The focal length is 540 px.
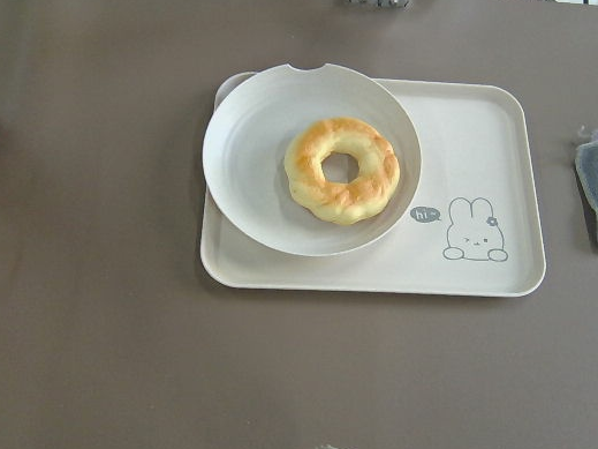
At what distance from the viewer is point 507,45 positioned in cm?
58.3

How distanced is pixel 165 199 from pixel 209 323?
12.4 cm

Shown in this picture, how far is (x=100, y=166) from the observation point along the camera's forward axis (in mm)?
502

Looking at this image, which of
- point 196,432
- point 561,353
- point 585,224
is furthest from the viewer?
point 585,224

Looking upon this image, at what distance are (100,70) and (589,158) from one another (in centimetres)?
49.2

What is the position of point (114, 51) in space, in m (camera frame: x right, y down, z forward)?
(-0.188, -0.176, 0.551)

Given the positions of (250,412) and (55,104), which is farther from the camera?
(55,104)

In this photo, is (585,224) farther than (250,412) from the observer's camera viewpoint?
Yes

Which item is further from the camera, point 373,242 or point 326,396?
point 373,242

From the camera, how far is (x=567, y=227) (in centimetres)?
50.5

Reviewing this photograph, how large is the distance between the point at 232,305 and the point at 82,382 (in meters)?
0.134

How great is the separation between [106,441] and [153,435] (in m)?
0.036

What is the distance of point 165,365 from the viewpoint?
438 mm

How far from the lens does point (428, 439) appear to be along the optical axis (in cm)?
42.7

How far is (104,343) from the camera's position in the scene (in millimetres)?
443

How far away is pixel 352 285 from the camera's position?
1.543 feet

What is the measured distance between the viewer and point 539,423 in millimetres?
436

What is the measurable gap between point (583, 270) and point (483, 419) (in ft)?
0.558

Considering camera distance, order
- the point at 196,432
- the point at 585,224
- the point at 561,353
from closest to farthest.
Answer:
the point at 196,432 → the point at 561,353 → the point at 585,224

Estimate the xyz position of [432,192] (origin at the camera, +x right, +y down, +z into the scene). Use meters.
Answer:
(0.127, -0.031, 0.510)

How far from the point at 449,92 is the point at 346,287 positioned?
0.782 ft

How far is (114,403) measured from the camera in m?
0.425

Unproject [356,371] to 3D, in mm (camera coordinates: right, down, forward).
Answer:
(48, 122, 445)
